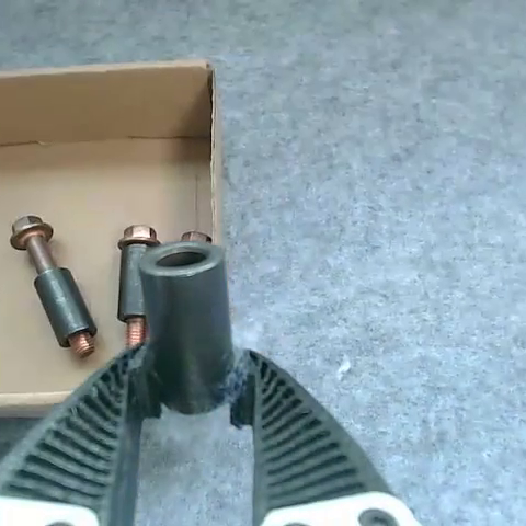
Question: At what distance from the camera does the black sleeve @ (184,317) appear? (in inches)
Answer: Maybe 4.0 in.

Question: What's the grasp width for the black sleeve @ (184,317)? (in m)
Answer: About 0.018 m.

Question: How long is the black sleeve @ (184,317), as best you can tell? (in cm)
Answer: My estimate is 3.9 cm.

